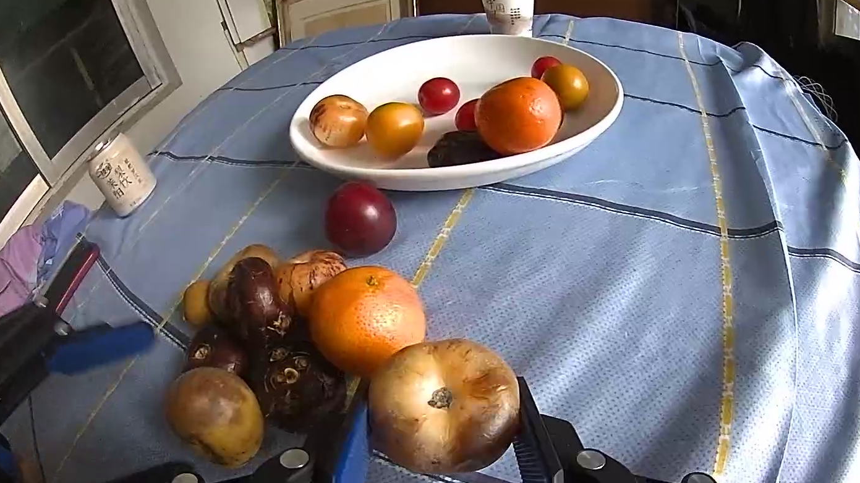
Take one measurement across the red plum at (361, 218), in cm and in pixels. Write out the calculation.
Physical size ≈ 3.8 cm
Edges: (325, 222), (396, 216)
Size in the image = √((396 - 325)² + (222 - 216)²) = 71 px
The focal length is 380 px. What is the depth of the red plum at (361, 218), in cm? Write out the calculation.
Depth = focal length · physical size / size in the image = 380 · 3.8 / 71 = 20.3 cm
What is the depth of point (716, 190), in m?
0.200
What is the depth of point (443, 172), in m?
0.186
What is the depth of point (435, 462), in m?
0.095
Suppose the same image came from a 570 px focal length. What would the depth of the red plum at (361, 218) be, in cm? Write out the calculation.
Depth = focal length · physical size / size in the image = 570 · 3.8 / 71 = 30.5 cm
